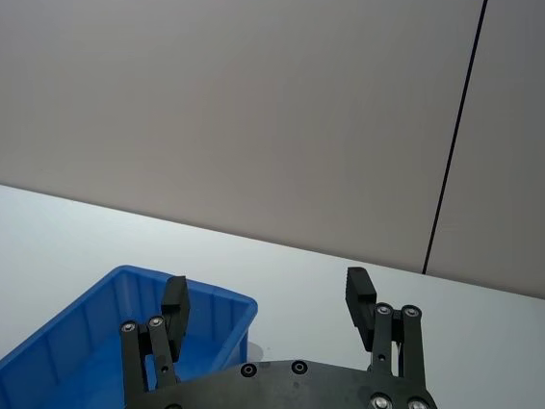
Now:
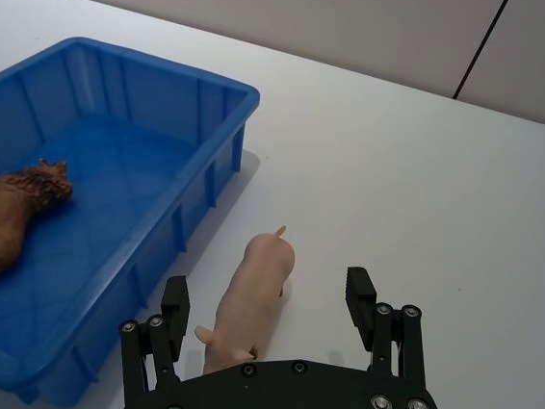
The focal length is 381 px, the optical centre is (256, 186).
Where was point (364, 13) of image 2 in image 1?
[337, 214]
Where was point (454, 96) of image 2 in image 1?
[423, 271]
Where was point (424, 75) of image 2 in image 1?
[394, 256]
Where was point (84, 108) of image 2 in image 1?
[124, 316]
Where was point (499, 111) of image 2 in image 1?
[463, 280]
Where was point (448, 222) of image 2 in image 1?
hidden
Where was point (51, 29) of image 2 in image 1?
[96, 243]
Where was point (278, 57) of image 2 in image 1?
[275, 250]
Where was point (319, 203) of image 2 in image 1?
hidden
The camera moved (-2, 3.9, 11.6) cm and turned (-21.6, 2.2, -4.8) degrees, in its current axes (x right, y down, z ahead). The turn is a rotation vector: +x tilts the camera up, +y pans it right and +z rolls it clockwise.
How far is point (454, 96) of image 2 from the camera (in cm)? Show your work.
Match in image 1: (423, 271)
Lens distortion: small
Corrected for the turn = (423, 271) rotated by (21.6, -2.2, 4.8) degrees = (401, 138)
Disparity in x = 401 - 454 = -53 px
Pixels from centre = 401 - 256 = 145 px
Depth = (focal length · move right - pixels from centre · move ahead) / disparity = (381 · (-2) - 145 · 11.6) / (-53) = (-762 - 1682) / (-53) = -2444 / (-53) = 46.1 cm
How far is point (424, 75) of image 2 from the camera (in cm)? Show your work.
Match in image 1: (394, 256)
Lens distortion: small
Corrected for the turn = (394, 256) rotated by (21.6, -2.2, 4.8) degrees = (377, 121)
Disparity in x = 377 - 424 = -47 px
Pixels from centre = 377 - 256 = 121 px
Depth = (focal length · move right - pixels from centre · move ahead) / disparity = (381 · (-2) - 121 · 11.6) / (-47) = (-762 - 1403.6) / (-47) = -2165.6 / (-47) = 46.1 cm
